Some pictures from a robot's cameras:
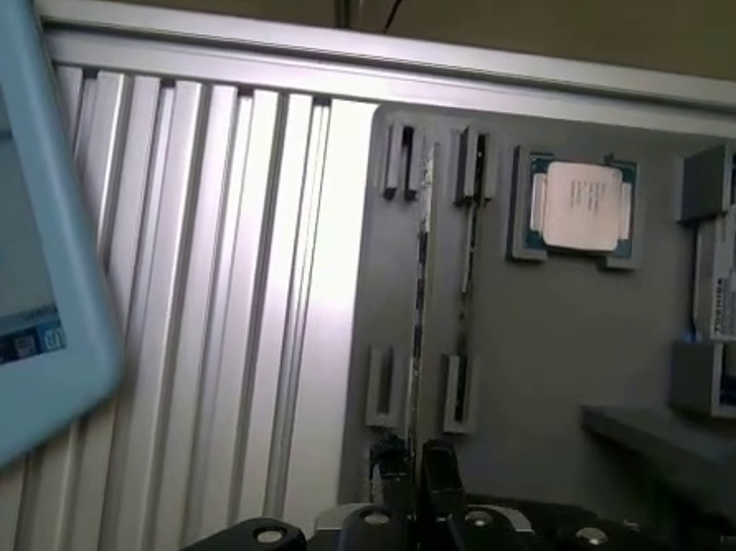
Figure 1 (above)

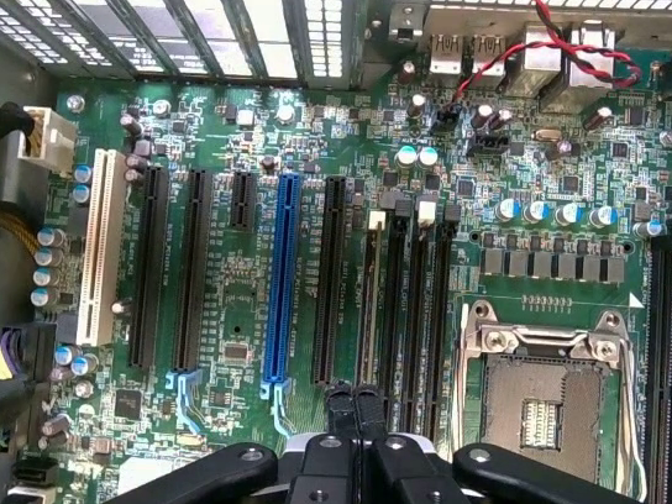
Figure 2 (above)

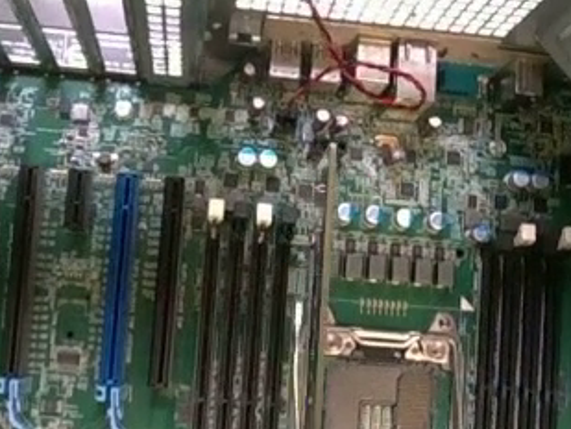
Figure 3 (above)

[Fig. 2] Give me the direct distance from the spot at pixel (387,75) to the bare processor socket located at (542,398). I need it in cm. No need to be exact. Best guess: 16 centimetres.
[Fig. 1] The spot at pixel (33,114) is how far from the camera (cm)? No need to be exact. Roughly 28 centimetres from the viewpoint.
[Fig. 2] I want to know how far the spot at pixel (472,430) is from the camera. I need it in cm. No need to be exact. 21 centimetres, roughly.
